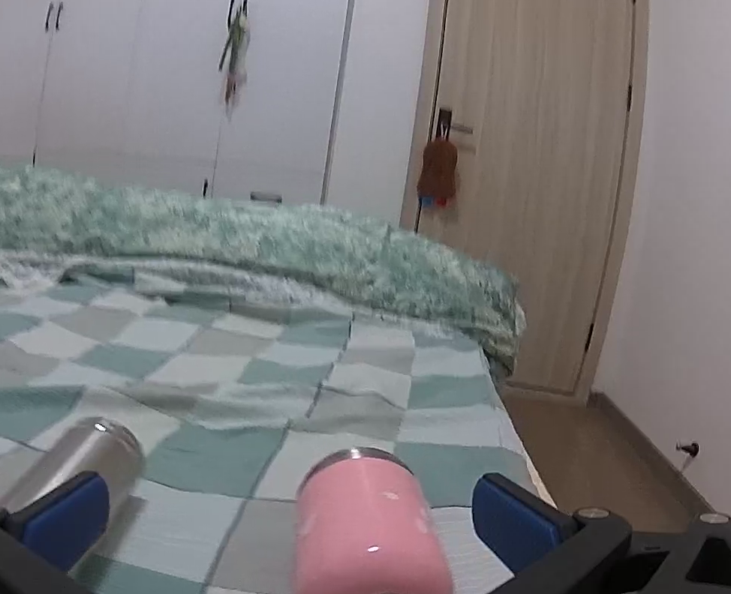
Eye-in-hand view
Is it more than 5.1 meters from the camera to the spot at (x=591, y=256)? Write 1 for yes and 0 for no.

0

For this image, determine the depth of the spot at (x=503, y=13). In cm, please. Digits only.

198.6

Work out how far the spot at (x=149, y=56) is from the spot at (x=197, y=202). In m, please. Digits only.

1.368

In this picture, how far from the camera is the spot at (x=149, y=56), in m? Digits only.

2.033

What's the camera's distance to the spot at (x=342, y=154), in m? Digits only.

2.100

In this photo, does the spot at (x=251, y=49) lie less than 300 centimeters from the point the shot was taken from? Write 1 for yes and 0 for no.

1

